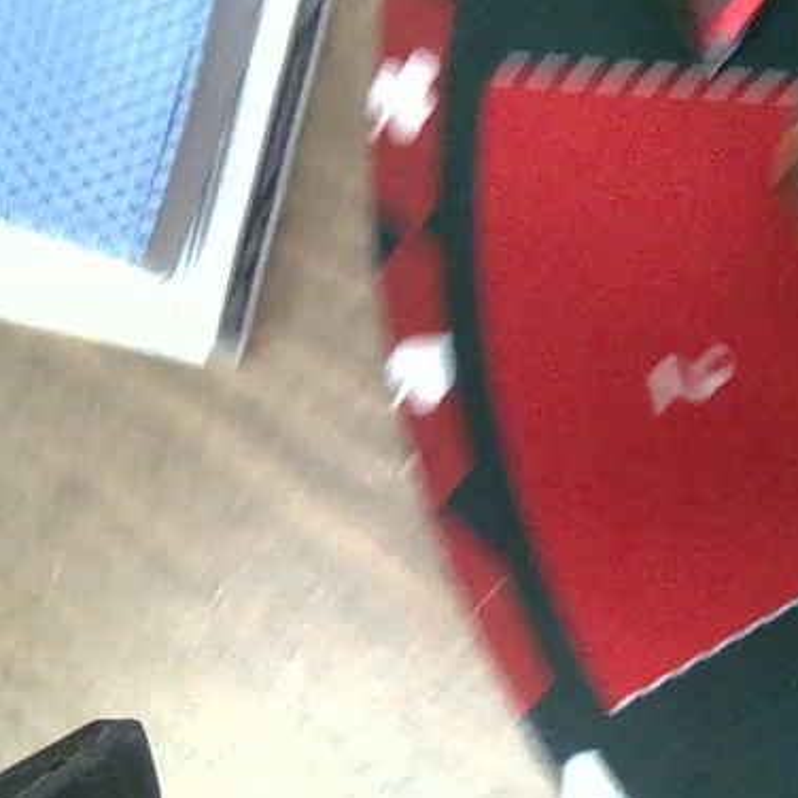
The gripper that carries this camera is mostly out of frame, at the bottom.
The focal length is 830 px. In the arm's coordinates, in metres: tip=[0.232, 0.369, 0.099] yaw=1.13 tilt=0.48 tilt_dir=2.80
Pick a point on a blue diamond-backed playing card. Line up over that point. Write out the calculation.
Blue diamond-backed playing card: pixel (5, 90)
Going straight down, the gripper lands at: (536, 649)
Offset right in the image: about -0.092 m
Offset up in the image: about 0.104 m
Image right, in the arm's axes = (cos(yaw), sin(yaw)) = (cos(1.13), sin(1.13)) = (0.427, 0.904)
Image up, in the arm's axes = (-sin(yaw), cos(yaw)) = (-0.904, 0.427)
Move = offset right * image right + offset up * image up = -0.092 * (0.427, 0.904) + 0.104 * (-0.904, 0.427) = (-0.133, -0.039) m
Goal = tip + move = (0.232, 0.369) + (-0.133, -0.039) = (0.099, 0.330) m
Length of the move = sqrt((-0.133)^2 + (-0.039)^2) = 0.139 m
Lined up already (within 0.02 m)? 0.139 >= 0.02, so no
